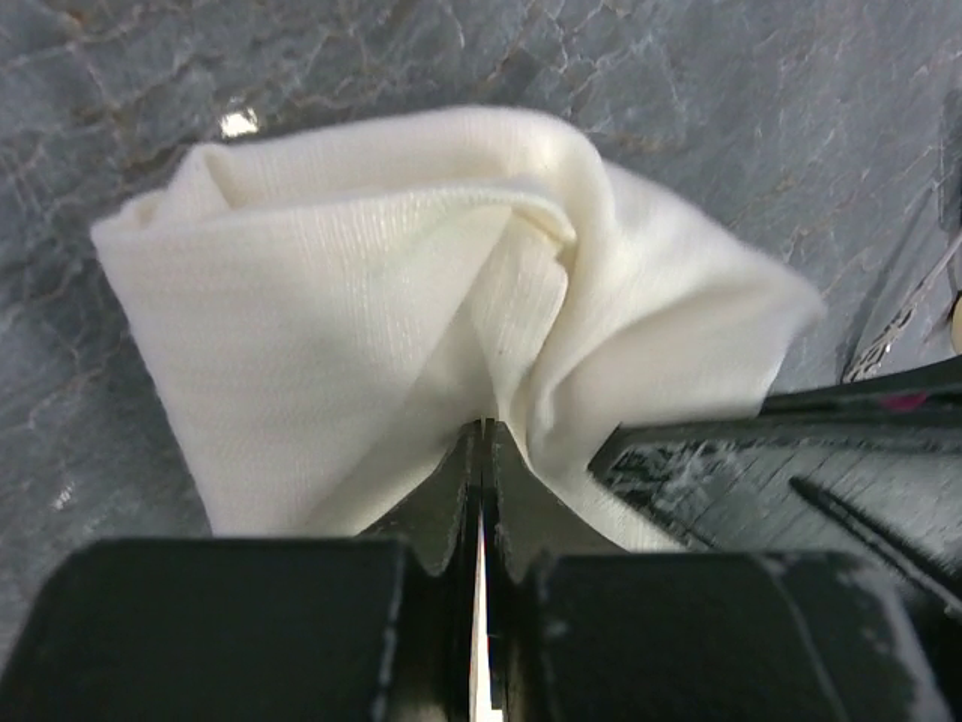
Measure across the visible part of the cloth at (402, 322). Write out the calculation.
Physical size ≈ 12.5 cm
Edge pixels: (127, 313), (794, 335)
Apparent size = √((794 - 127)² + (335 - 313)²) = 667 px
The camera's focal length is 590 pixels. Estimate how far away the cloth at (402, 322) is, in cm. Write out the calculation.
Depth = focal length × physical size / apparent size = 590 × 12.5 / 667 = 11.1 cm
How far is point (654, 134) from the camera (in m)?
0.16
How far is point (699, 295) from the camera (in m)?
0.12
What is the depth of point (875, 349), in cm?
29.8
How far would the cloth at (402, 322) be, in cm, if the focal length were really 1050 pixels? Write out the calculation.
Depth = focal length × physical size / apparent size = 1050 × 12.5 / 667 = 19.7 cm
